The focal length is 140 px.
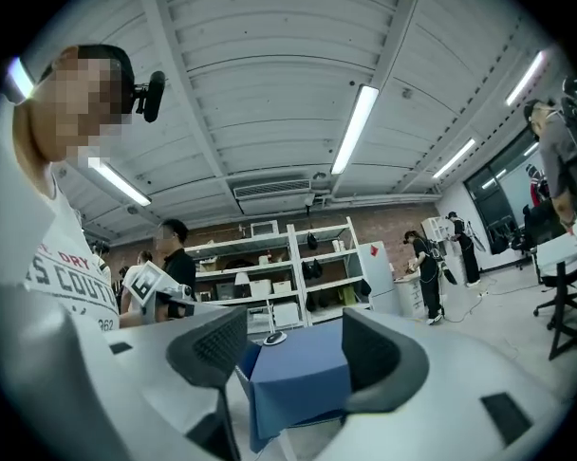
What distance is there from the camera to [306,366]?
42.7 cm

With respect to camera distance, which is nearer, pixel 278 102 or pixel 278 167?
pixel 278 102

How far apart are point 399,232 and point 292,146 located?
2902 mm

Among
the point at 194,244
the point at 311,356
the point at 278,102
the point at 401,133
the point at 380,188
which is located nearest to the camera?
the point at 311,356

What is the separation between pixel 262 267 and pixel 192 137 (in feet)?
6.102

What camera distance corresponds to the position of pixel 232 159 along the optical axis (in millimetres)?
1827

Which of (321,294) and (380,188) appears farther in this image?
(380,188)

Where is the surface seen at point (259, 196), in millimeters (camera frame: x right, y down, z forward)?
(-477, -555, 2317)

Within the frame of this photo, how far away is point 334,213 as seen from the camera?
2.926 meters

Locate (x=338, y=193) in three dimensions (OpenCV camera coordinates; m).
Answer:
(1.087, -0.829, 2.997)

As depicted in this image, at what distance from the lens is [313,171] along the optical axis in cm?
231.2

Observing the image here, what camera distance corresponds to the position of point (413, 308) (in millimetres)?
1727

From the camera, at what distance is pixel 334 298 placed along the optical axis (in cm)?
223.6

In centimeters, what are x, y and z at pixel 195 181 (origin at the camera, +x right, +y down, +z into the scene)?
(-145.5, -76.6, 197.3)

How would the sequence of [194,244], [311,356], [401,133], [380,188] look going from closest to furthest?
[311,356], [401,133], [194,244], [380,188]

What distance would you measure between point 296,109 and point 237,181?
4.588 ft

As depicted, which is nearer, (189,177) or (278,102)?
(278,102)

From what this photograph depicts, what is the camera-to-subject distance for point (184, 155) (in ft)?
4.983

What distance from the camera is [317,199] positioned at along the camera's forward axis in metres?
2.829

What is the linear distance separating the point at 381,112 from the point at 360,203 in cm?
176.3

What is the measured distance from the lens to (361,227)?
2.816m

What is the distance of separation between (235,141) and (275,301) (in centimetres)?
239.3

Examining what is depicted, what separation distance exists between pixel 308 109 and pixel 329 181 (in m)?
1.477
